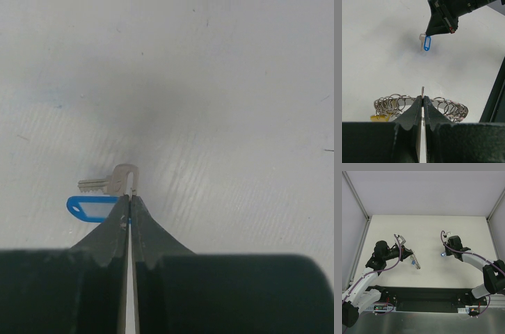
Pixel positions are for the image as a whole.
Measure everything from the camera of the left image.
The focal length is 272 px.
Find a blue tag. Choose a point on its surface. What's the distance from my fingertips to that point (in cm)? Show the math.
Where the fingertips would meet: pixel (129, 202), depth ≈ 14.9 cm
Blue tag: pixel (91, 207), depth ≈ 20.4 cm
Forward = object depth - fingertip depth = 20.4 - 14.9 = 5.5 cm
Right of the fingertips ≈ -2.9 cm
Down from the fingertips ≈ 1.0 cm
Distance = √(forward² + right² + down²) = √(5.5² + (-2.9)² + 1.0²) = 6.3 cm
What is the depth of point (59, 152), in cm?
20.7
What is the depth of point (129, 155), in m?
0.206
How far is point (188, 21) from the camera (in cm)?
19.8
